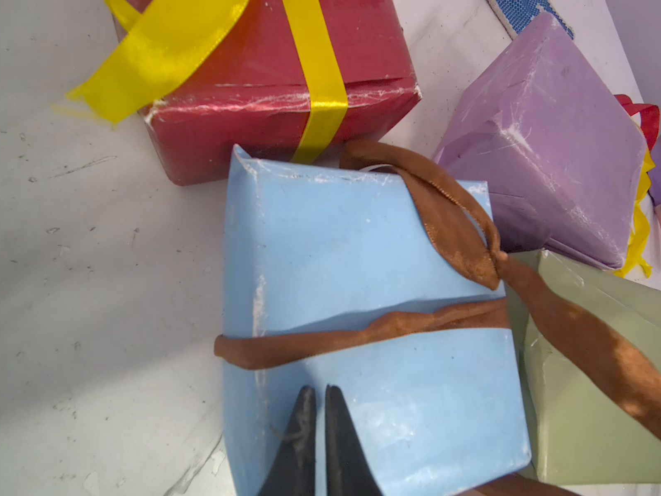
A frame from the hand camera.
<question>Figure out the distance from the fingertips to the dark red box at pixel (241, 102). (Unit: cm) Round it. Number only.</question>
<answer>11</answer>
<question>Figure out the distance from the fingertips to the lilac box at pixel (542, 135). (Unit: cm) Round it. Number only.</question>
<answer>20</answer>
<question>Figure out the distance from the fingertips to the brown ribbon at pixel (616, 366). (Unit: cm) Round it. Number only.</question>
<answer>10</answer>
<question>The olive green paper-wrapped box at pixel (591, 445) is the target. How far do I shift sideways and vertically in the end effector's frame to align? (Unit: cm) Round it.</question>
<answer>right by 16 / down by 9</answer>
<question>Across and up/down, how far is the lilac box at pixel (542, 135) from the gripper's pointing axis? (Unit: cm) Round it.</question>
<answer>right by 14 / up by 7</answer>
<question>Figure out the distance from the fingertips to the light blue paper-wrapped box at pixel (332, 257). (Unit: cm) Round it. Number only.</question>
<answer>5</answer>
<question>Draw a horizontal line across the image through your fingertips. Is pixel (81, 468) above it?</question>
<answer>no</answer>
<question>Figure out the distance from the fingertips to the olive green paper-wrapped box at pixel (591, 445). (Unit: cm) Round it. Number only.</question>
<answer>19</answer>
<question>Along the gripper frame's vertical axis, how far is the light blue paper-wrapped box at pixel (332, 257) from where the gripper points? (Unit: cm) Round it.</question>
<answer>up by 3</answer>
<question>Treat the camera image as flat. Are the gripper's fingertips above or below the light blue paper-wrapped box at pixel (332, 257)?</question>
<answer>below</answer>
